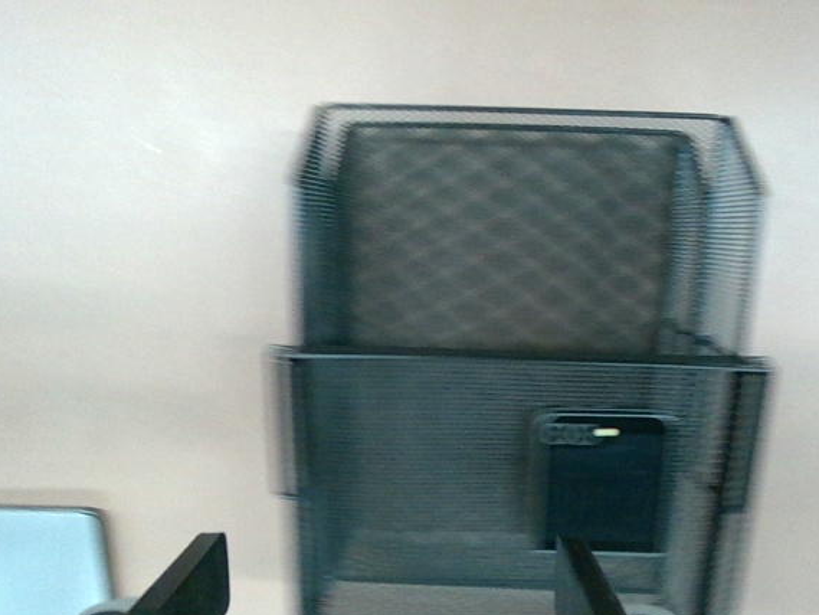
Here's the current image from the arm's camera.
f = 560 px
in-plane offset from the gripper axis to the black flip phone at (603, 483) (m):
0.103 right and 0.028 down
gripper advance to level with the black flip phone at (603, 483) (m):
0.131
